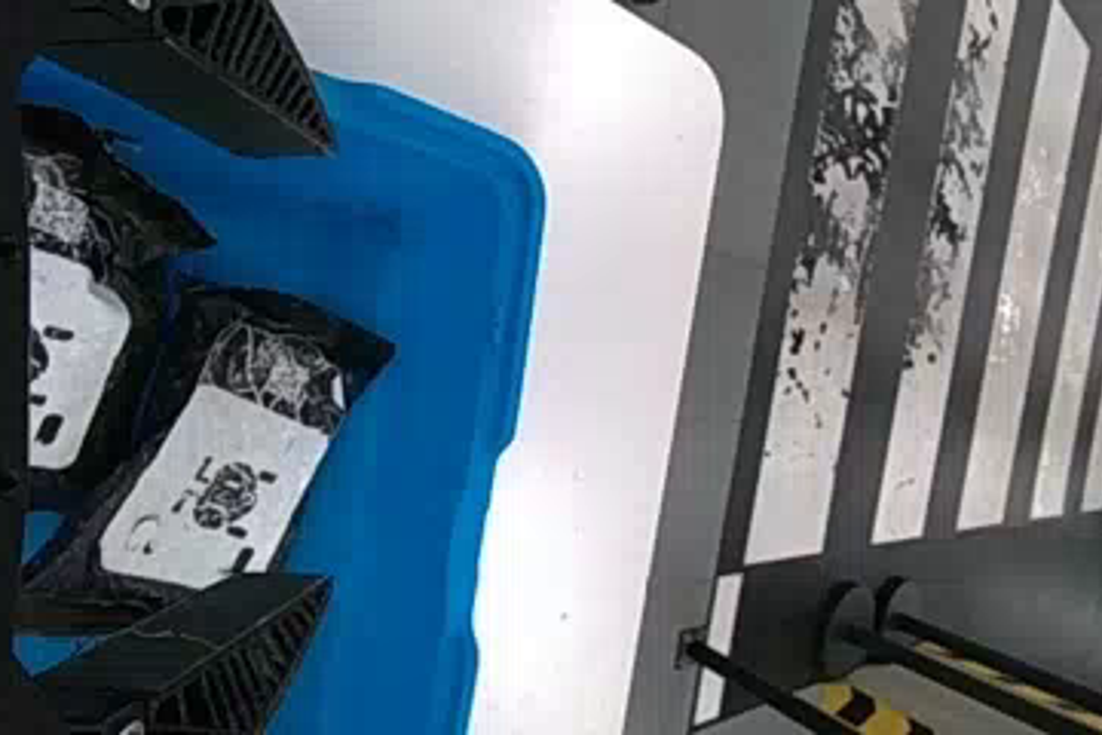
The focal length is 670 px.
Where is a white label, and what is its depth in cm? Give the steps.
Pixel: (194, 531)
Edges: (170, 581), (258, 406)
Size in pixels = √((258 - 170)² + (581 - 406)²) = 196 px
True size ≈ 6.5 cm
Depth = focal length × true size / size in pixels = 670 × 6.5 / 196 = 22.2 cm
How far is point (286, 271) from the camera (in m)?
0.277
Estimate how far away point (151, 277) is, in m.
0.225
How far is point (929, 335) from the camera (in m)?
2.356
